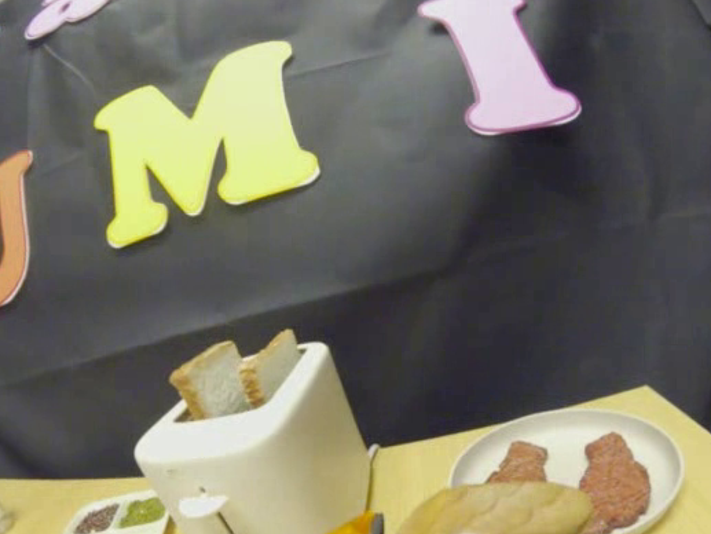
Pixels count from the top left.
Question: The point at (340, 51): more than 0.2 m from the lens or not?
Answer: Yes

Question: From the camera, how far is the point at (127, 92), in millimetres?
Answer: 647 mm

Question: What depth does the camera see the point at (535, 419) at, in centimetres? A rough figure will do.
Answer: 39 cm

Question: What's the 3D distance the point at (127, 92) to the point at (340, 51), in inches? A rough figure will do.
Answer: 15 in

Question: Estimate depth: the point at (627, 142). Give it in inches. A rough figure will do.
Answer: 21 in

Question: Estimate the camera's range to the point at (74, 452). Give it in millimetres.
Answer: 615 mm

